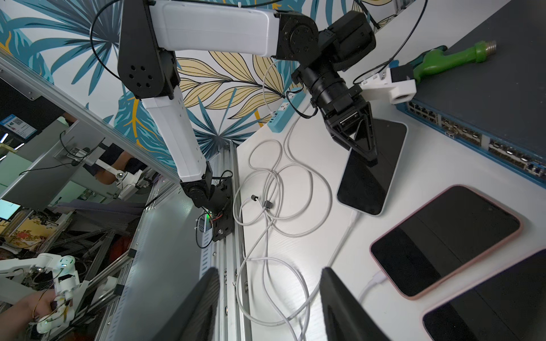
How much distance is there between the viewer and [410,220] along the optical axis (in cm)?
27.0

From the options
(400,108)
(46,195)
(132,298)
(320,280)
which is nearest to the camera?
(320,280)

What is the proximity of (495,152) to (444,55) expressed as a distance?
18.3 centimetres

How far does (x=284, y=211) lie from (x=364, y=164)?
0.620 feet

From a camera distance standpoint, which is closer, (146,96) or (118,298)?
(146,96)

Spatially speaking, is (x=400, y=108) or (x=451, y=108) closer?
(x=451, y=108)

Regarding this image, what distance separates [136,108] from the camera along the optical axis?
667 mm

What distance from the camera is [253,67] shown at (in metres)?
0.656

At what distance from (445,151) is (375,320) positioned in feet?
0.830

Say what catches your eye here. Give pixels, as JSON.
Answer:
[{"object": "white cable", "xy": [353, 219]}]

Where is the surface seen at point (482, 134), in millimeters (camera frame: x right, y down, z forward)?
(278, -40, 249)

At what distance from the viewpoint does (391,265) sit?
10.07 inches

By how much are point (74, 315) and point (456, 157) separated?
121.1cm

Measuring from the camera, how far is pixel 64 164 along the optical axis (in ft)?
2.463

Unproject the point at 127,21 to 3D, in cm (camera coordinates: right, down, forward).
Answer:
(-19.5, -18.9, 26.5)

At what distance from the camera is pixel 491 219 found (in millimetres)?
223

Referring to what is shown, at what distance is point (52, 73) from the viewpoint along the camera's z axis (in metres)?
0.571

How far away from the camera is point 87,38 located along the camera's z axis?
537mm
